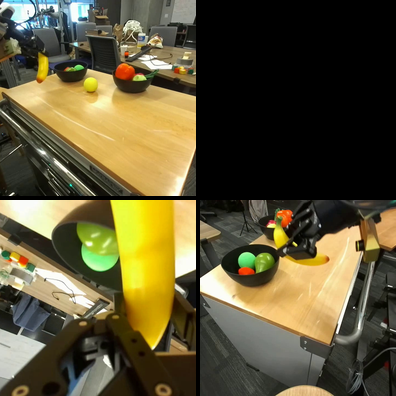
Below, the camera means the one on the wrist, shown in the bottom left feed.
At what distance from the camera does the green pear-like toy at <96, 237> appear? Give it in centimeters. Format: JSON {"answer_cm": 25.0}
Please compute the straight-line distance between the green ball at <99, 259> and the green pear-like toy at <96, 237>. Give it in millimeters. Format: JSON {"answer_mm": 51}
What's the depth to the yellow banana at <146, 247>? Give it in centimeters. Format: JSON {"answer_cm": 13.2}
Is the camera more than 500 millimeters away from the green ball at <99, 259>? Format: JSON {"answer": false}
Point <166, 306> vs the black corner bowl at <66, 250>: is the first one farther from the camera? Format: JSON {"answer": false}
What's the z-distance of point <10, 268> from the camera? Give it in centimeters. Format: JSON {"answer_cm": 135.6}
